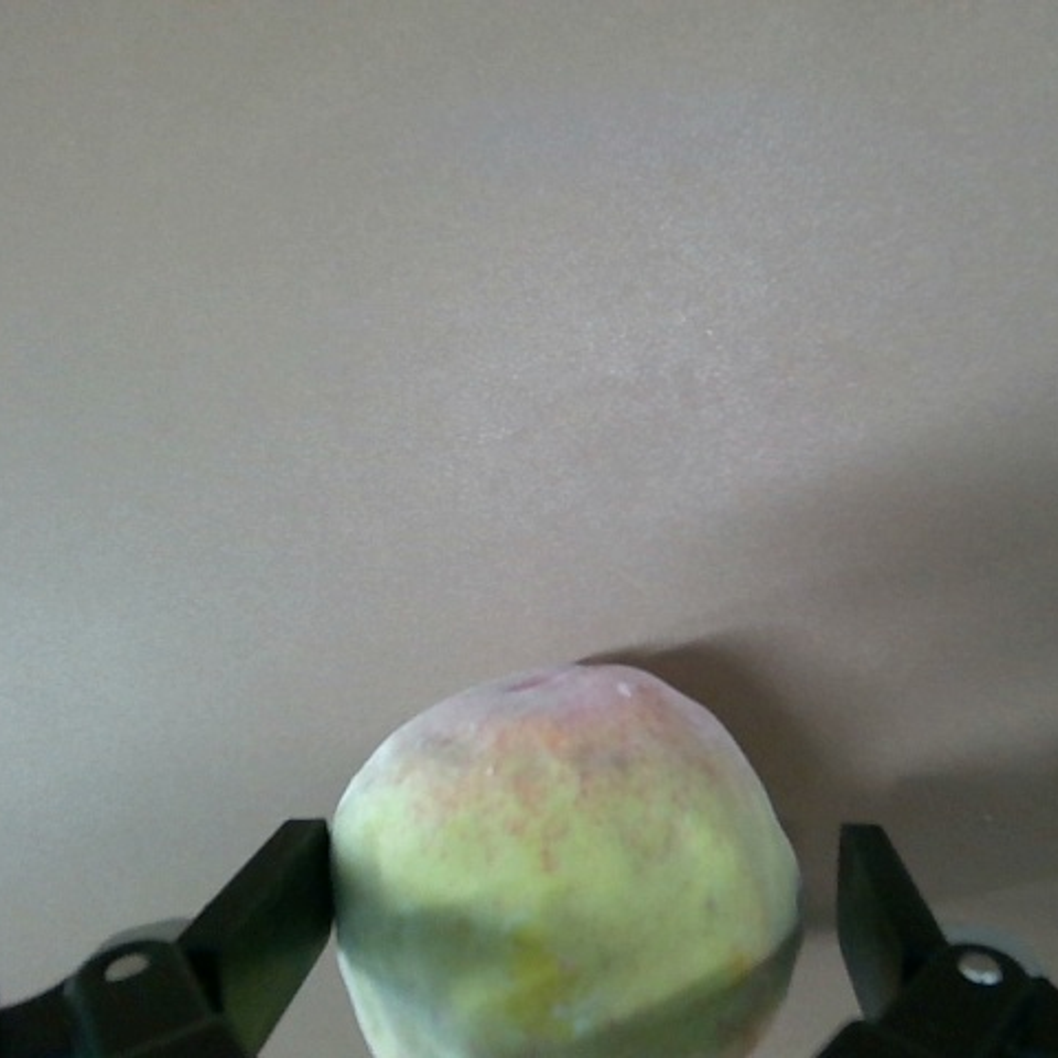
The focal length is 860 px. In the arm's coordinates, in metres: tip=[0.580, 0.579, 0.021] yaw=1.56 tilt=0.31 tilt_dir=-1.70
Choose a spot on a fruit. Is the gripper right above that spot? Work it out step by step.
Fruit: at (569, 871)
Spot straight below the gripper: (595, 842)
Offset right in the picture ≈ 0.009 m (measured parallel to the ground, though from here the point appears left of the landing spot)
Offset up in the picture ≈ 0.010 m (measured parallel to the ground, though from here the point appears below the landing spot)
Picture right, in the arm's axes = (cos(yaw), sin(yaw)) = (cos(1.56), sin(1.56)) = (0.011, 1.000)
Picture up, in the arm's axes = (-sin(yaw), cos(yaw)) = (-1.000, 0.011)
Move = offset right · picture right + offset up · picture up = 0.009 · (0.011, 1.000) + 0.010 · (-1.000, 0.011) = (-0.010, 0.009) m
Target = tip + move = (0.580, 0.579) + (-0.010, 0.009) = (0.570, 0.588) m
Length of the move = √((-0.010)² + 0.009²) = 0.013 m
Lined up (within 0.02 m)? 0.013 < 0.02, so yes
